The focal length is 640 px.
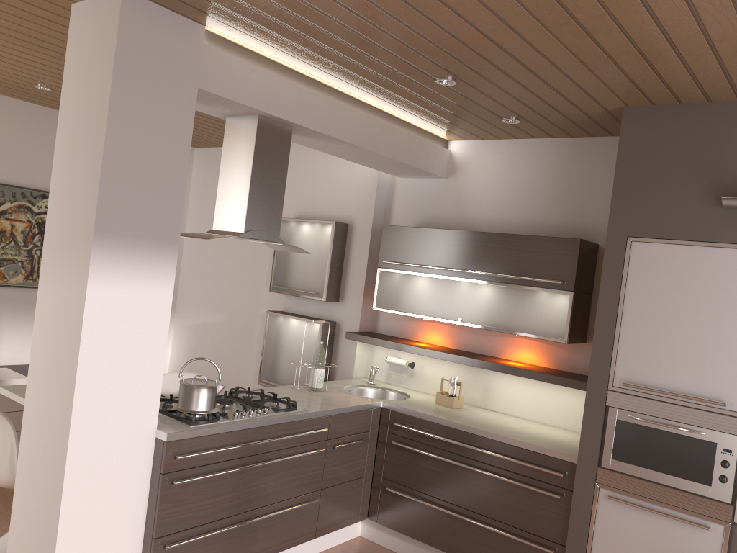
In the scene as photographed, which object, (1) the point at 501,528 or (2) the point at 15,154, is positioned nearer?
(1) the point at 501,528

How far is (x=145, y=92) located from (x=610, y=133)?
2.61 m

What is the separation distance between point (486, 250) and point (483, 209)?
1.59ft

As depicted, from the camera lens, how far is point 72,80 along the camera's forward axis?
8.85 ft

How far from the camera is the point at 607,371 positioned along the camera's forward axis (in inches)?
125

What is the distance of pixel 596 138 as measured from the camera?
153 inches

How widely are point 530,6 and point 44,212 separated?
174 inches

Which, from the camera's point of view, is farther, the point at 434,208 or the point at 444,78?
the point at 434,208

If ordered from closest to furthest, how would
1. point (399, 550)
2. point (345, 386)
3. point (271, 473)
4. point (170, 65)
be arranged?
1. point (170, 65)
2. point (271, 473)
3. point (399, 550)
4. point (345, 386)

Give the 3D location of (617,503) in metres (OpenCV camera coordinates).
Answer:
(1.21, 1.11, 3.11)

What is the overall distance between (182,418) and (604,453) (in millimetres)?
2062

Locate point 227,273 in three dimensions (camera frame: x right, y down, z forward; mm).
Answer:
(-1306, -23, 5896)

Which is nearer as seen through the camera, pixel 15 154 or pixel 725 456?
pixel 725 456

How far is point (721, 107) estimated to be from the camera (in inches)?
116

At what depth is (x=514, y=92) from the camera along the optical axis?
321 centimetres

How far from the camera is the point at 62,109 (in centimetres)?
273

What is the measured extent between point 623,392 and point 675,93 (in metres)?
1.43

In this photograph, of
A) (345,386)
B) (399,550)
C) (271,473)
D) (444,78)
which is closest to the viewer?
(444,78)

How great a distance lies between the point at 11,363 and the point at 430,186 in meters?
3.64

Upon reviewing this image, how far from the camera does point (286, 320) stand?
496 centimetres

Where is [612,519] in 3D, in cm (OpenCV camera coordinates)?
(119, 119, 312)

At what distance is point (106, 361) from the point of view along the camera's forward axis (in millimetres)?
2612

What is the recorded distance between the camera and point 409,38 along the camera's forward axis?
2.65 metres
